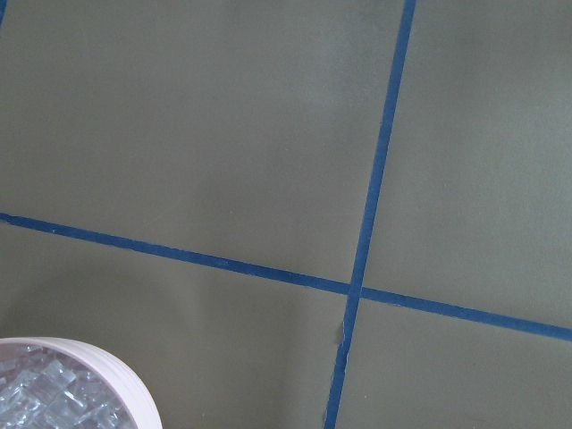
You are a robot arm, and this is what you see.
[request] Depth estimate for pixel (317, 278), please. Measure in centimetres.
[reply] 36.9cm
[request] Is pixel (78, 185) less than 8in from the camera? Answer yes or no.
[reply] no
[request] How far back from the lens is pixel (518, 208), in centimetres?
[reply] 35.7cm
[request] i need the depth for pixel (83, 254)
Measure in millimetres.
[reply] 392mm
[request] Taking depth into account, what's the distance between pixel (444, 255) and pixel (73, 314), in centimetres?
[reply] 34.4cm
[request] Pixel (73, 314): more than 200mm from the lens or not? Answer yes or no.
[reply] yes
